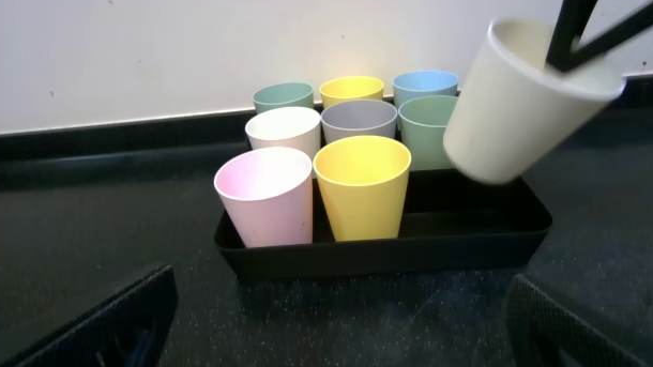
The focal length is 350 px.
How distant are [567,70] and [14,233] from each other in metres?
0.543

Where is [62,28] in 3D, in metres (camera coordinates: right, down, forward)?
(-0.342, -0.201, 0.441)

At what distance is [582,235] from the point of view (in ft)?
0.975

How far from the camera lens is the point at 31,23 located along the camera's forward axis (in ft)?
1.437

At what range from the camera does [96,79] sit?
1.562 ft

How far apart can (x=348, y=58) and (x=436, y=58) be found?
0.112 meters

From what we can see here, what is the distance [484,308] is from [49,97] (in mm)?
606

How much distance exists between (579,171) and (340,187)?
0.288 metres

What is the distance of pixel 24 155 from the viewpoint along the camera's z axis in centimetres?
52.9

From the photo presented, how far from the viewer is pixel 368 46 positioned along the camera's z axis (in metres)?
0.440

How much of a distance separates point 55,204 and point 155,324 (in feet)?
1.501

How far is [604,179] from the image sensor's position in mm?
356

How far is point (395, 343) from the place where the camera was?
23.4 cm

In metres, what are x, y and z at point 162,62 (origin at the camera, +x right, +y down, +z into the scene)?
(-0.221, -0.163, 0.461)

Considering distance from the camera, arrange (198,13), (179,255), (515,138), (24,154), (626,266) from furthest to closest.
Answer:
1. (24,154)
2. (198,13)
3. (179,255)
4. (626,266)
5. (515,138)

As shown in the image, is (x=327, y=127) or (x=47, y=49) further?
(x=47, y=49)

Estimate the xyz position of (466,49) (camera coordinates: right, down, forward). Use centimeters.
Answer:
(17.5, -16.8, 43.6)

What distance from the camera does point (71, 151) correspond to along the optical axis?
20.60 inches

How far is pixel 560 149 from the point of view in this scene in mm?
411

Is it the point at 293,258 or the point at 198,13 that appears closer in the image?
the point at 293,258

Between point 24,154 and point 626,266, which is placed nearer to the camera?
point 626,266

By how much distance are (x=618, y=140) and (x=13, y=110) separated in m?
0.817

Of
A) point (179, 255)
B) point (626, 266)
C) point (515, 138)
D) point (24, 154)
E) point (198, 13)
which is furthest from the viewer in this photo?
point (24, 154)
